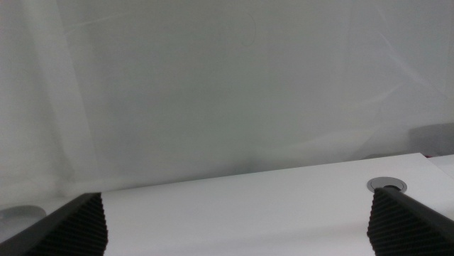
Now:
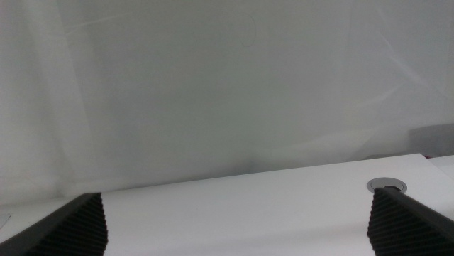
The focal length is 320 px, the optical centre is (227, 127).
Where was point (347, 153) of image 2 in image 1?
[347, 152]
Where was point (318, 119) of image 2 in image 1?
[318, 119]
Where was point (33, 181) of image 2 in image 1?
[33, 181]
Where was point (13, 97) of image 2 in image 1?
[13, 97]
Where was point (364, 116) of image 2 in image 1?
[364, 115]
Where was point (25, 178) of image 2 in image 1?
[25, 177]
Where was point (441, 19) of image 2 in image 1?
[441, 18]
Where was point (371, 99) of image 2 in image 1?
[371, 99]
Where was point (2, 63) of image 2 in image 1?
[1, 63]
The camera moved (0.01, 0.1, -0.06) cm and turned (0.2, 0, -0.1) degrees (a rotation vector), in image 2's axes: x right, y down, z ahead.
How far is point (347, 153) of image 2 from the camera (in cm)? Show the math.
Match in image 1: (347, 152)
Lens distortion: small
Without the rotation = (347, 152) rotated by (-0.2, 0, 0.1) degrees = (347, 153)
Parallax in x = 347 - 347 = 0 px, too small to triangulate
Depth by eye ≈ 64.1 cm
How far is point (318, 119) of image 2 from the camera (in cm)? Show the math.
Match in image 1: (318, 119)
Lens distortion: small
Without the rotation = (318, 119) rotated by (-0.2, 0, 0.1) degrees = (318, 120)
Parallax in y = 120 - 119 = 1 px, too small to triangulate
Depth by eye ≈ 60.8 cm
